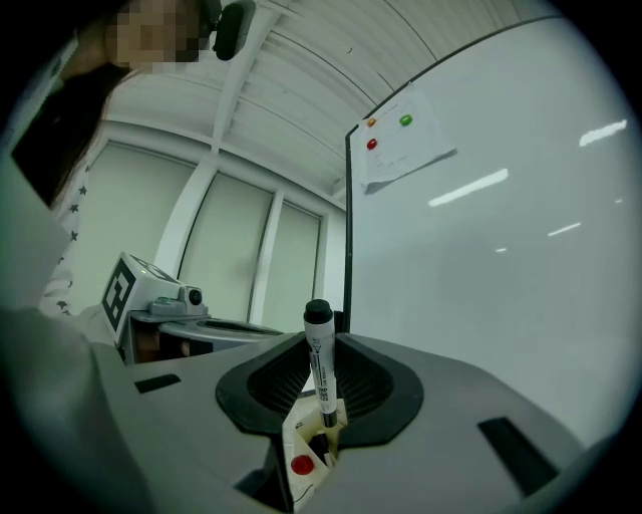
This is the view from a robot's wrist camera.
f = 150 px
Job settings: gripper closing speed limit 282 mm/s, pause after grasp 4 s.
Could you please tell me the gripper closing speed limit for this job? 282 mm/s
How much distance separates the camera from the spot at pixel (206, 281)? 125.8 centimetres
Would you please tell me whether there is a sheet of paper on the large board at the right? Yes, there is a sheet of paper near the board's upper left corner.
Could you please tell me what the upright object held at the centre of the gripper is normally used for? It is a marker pen, normally used for writing or drawing.
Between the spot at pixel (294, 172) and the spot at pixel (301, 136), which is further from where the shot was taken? the spot at pixel (294, 172)
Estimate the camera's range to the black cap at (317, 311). 8.3 centimetres
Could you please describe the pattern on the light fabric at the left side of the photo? The light fabric has a pattern of dark stars.
